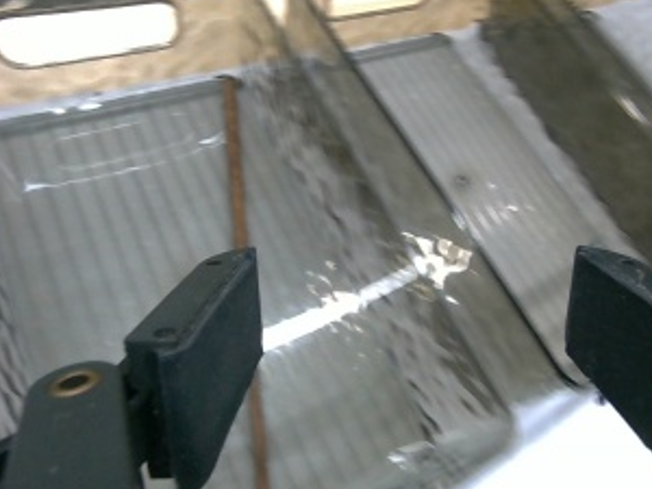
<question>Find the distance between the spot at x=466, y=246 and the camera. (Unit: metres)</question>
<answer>It's 0.200 metres away.</answer>
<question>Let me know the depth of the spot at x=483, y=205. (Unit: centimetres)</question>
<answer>Maybe 30.2 centimetres.</answer>
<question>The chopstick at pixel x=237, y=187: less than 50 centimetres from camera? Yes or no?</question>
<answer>yes</answer>
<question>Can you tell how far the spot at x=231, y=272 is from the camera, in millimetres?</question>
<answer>91 millimetres from the camera.</answer>
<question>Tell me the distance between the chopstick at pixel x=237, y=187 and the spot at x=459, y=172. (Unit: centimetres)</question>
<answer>I get 14.5 centimetres.</answer>
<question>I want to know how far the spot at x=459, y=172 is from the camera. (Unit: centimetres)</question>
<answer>Estimated at 31.1 centimetres.</answer>
